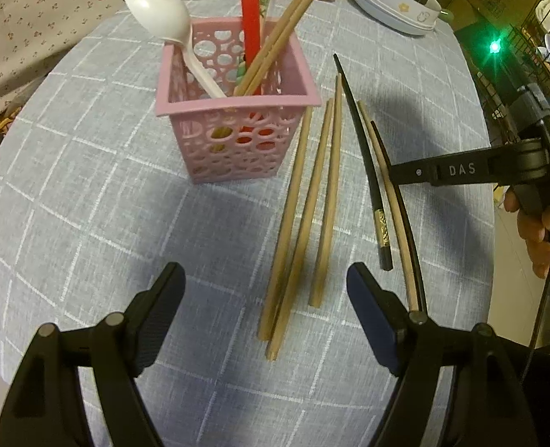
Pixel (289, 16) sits 11 cm from the camera.
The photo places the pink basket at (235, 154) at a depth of 16 cm.
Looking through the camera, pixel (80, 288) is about 15 cm away.
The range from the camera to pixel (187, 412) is 15 cm.
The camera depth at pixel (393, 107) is 25 cm.
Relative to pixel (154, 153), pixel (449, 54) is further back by 13 cm.
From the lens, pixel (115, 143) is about 19 cm away.
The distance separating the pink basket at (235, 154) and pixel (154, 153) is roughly 8 cm.
